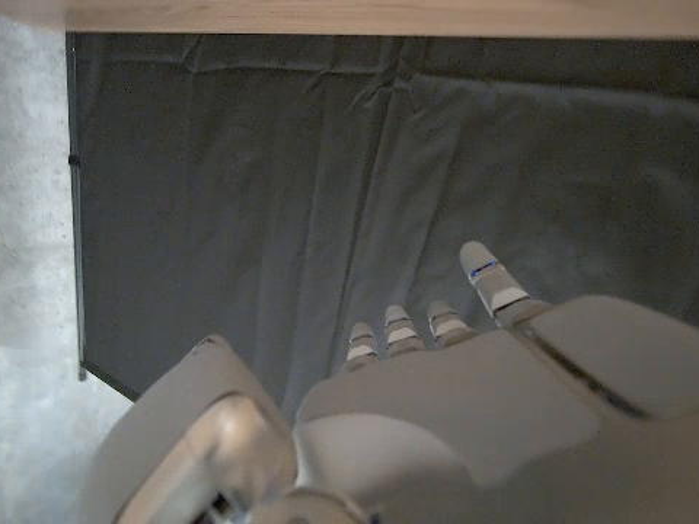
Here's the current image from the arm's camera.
What depth would a depth sensor at the camera report for the point at 436,283? Round it. Answer in a sentence.
Answer: In this image, the depth of the point at 436,283 is roughly 50 cm.
What depth would a depth sensor at the camera report for the point at 388,45? Round it. Answer in a sentence.
Answer: In this image, the depth of the point at 388,45 is roughly 49 cm.
What depth would a depth sensor at the camera report for the point at 63,128? Round it. Answer in a sentence.
Answer: In this image, the depth of the point at 63,128 is roughly 77 cm.
What depth would a depth sensor at the camera report for the point at 358,22? Round it. Answer in a sentence.
Answer: In this image, the depth of the point at 358,22 is roughly 46 cm.
